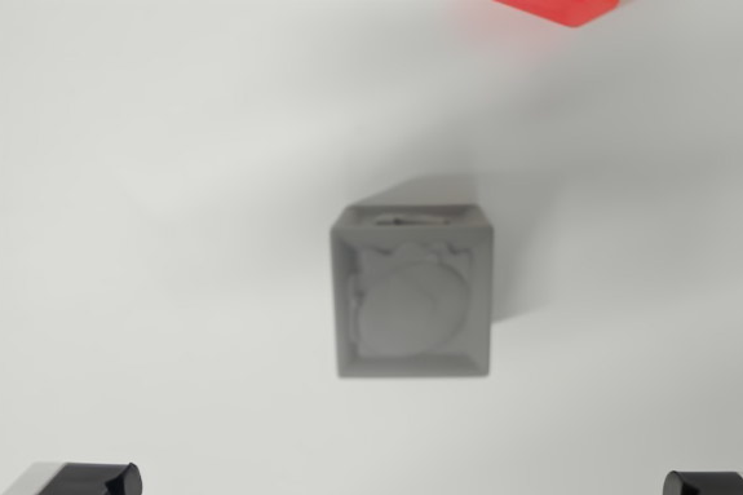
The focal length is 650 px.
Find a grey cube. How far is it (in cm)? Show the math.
Location: (410, 257)
Opposite edges: (334, 284), (491, 284)
Apparent size = 491 - 334 = 157 px
Physical size ≈ 5.3 cm
Depth = focal length · physical size / apparent size = 650 · 5.3 / 157 = 21.9 cm
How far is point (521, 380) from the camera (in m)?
0.287
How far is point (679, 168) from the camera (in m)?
0.259
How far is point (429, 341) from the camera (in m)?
0.225
